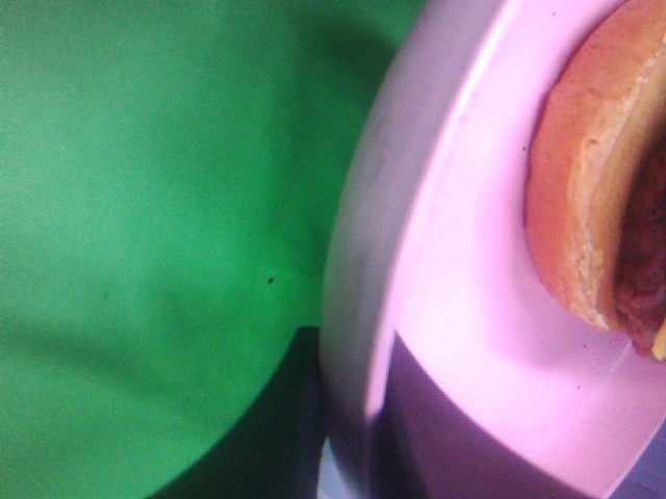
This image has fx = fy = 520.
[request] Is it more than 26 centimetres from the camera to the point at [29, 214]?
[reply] No
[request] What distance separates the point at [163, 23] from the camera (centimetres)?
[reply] 16.2 centimetres
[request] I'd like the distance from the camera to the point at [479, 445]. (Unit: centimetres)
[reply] 7.6 centimetres
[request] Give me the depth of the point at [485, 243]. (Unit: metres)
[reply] 0.153 metres
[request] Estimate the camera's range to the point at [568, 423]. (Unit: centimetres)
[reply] 20.0 centimetres
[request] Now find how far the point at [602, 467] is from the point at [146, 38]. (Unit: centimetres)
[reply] 21.9 centimetres
